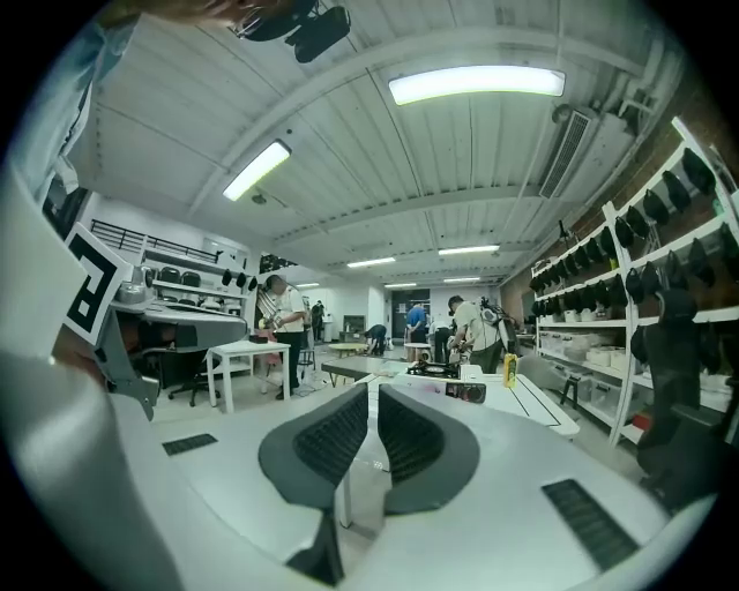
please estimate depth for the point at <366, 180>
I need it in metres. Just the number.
2.129
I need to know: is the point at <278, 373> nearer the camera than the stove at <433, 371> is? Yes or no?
No
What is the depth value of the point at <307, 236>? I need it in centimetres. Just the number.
332.5
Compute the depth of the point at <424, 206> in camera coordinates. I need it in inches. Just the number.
92.1
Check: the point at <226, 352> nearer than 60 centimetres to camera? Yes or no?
No
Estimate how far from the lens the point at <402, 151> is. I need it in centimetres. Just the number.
163.4
